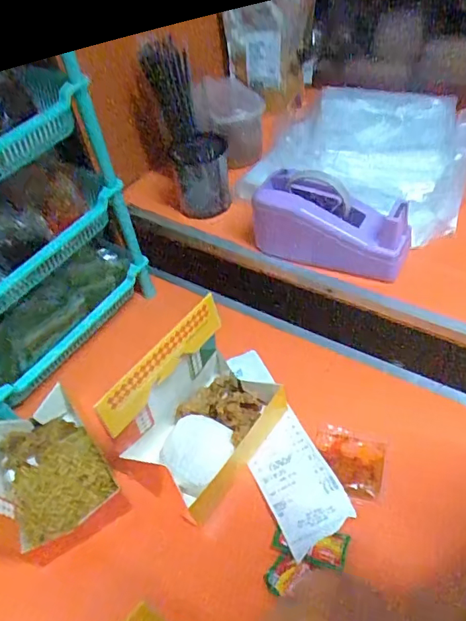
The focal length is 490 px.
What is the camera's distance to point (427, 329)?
22.96 inches

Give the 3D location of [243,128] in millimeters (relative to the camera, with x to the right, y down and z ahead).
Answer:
(18, -294, 798)

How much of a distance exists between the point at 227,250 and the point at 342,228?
17.2cm

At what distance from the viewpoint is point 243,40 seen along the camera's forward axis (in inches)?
33.74

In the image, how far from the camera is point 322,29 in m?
0.840

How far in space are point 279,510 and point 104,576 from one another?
203mm

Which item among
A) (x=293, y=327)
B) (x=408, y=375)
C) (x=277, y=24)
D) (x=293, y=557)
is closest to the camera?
(x=293, y=557)

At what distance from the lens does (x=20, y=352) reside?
655 mm

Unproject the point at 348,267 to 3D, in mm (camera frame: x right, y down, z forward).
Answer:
(147, -55, 629)

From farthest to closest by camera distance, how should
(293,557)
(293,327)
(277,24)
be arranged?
(277,24)
(293,327)
(293,557)

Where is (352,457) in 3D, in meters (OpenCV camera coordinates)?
(0.137, 0.168, 0.566)

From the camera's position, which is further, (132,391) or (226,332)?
(226,332)

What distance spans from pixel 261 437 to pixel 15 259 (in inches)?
15.14

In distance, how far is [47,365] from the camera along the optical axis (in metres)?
0.681

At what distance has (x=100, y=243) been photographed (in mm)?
724

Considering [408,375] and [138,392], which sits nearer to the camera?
[138,392]

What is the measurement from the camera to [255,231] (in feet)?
2.226

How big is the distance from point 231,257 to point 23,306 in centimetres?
28.6

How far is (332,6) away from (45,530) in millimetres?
808

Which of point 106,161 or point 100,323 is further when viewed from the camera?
point 100,323

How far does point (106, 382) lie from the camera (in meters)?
0.740

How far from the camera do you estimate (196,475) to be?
0.544 m

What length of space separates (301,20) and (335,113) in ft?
0.853
